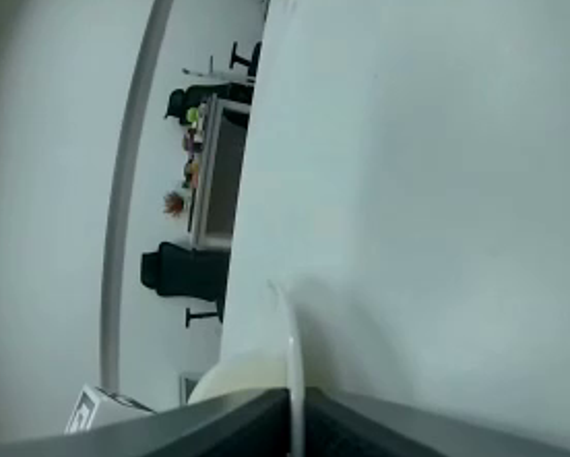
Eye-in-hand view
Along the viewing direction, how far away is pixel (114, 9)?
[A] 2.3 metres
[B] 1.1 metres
[A]
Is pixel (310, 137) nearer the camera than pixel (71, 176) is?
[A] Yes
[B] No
[A]
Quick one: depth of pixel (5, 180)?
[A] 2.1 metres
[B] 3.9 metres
[A]
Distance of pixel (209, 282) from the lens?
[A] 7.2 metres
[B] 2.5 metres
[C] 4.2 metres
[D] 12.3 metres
[B]
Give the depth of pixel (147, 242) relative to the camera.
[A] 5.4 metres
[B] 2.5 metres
[B]
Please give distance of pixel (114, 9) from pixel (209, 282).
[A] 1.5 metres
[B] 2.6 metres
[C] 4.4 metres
[B]
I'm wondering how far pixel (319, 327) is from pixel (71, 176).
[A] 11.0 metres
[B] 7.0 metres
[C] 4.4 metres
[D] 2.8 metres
[D]
